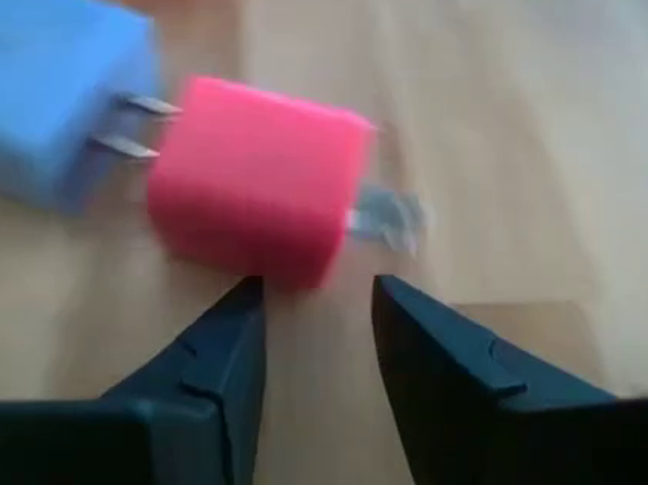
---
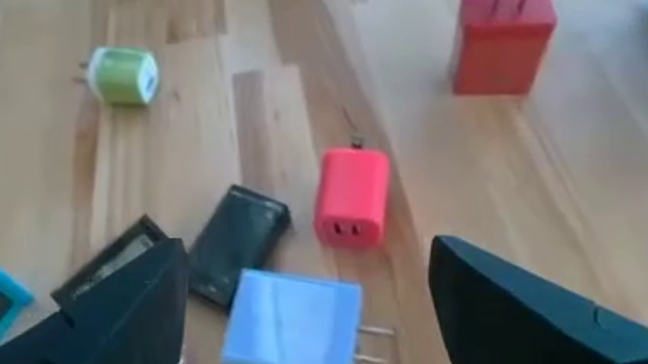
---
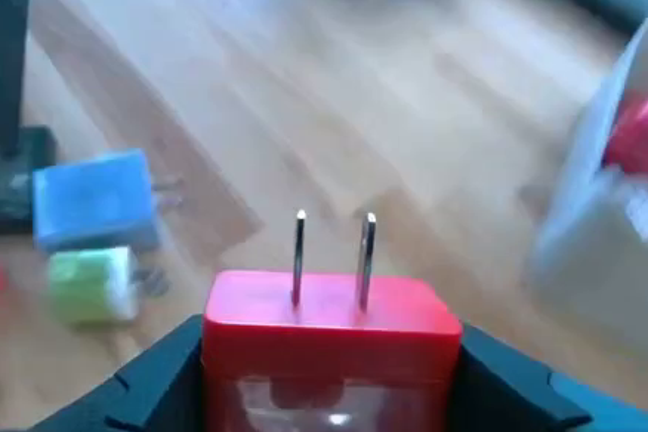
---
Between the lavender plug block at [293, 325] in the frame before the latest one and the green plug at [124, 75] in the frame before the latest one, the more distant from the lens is the green plug.
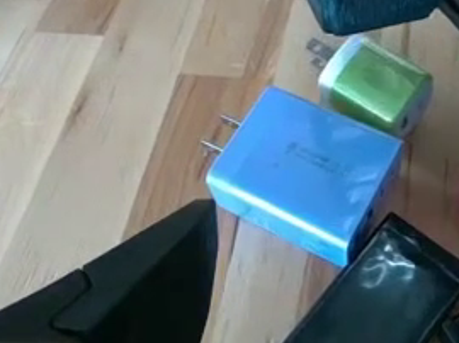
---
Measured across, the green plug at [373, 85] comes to 0.029 m.
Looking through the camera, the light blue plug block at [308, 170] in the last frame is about 0.187 m away.
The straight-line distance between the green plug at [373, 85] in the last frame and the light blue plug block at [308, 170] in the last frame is 0.041 m.
